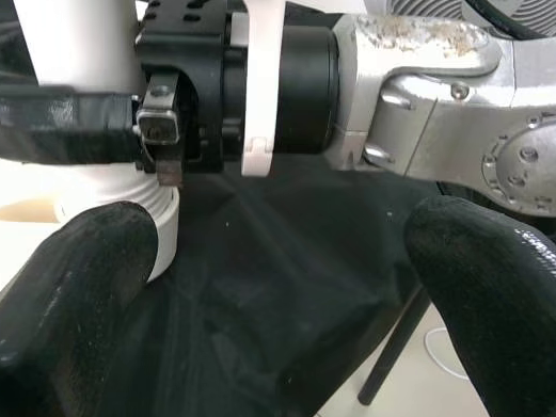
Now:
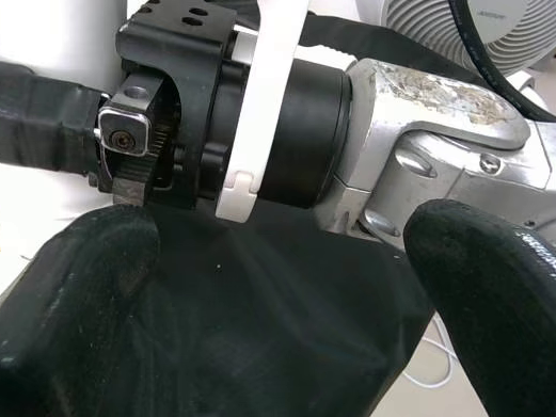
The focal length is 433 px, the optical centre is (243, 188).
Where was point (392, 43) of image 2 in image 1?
hidden
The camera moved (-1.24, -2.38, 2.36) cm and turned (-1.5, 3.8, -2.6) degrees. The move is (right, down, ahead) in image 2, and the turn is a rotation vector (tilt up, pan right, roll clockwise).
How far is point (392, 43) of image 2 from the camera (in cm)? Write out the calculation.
Match in image 1: hidden, so can't triangulate
Depth by eye: about 46.5 cm
